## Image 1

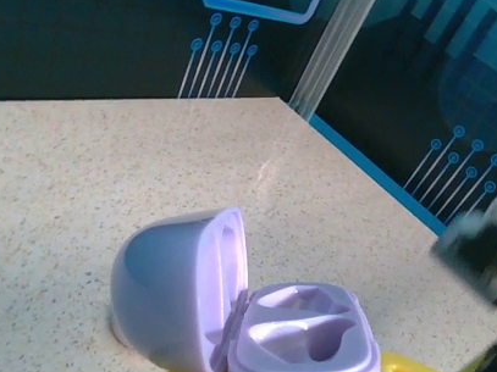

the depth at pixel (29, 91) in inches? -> Around 22.4 in.
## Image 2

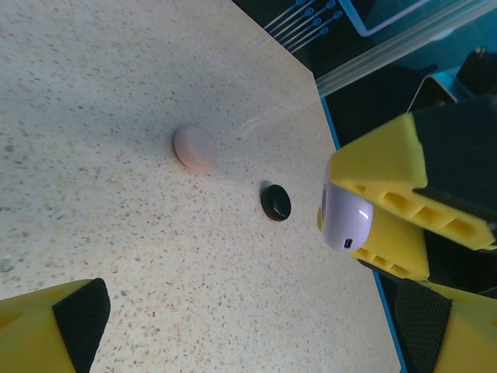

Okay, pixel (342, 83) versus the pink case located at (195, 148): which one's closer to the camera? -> The pink case located at (195, 148), by the look of it.
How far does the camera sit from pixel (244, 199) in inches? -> Close to 14.3 in.
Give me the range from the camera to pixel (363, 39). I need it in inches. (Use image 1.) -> Maybe 32.3 in.
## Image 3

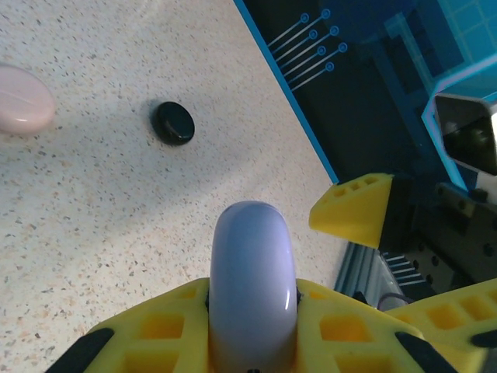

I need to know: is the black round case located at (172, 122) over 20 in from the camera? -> No.
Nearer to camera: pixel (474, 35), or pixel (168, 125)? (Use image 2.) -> Pixel (168, 125), I think.
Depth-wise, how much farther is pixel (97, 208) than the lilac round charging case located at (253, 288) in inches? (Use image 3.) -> I'd say 7.0 in.
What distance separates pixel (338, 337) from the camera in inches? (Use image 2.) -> I'd estimate 17.3 in.
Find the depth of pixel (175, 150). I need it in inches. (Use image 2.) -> It's 11.5 in away.
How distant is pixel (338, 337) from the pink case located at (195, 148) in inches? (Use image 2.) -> I get 13.7 in.
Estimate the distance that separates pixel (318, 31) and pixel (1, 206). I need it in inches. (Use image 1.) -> I'd say 23.2 in.
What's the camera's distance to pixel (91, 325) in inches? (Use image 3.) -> It's about 8.1 in away.
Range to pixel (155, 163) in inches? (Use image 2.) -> About 10.8 in from the camera.
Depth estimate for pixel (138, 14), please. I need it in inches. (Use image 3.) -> I'd estimate 14.3 in.
